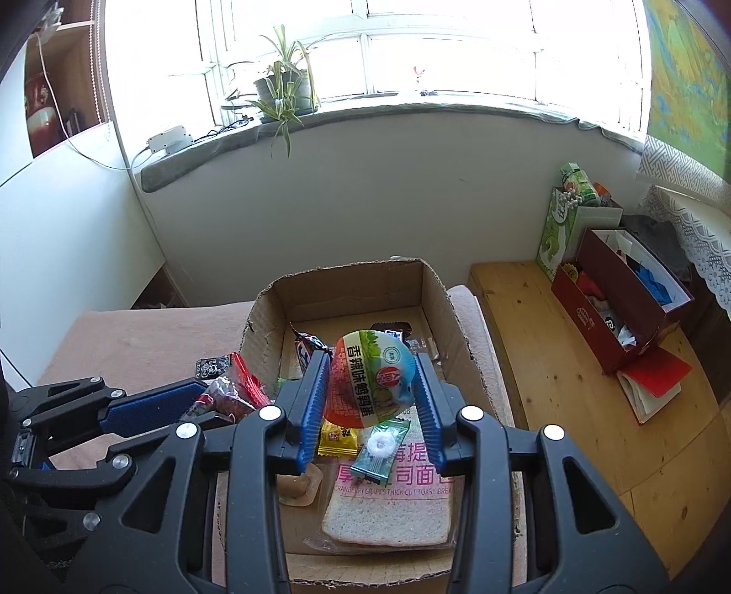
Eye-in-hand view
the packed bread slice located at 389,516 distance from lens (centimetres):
12.8
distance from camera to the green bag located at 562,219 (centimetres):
57.8
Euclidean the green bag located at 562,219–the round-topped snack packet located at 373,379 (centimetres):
71.8
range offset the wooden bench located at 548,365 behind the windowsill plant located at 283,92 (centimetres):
9.2
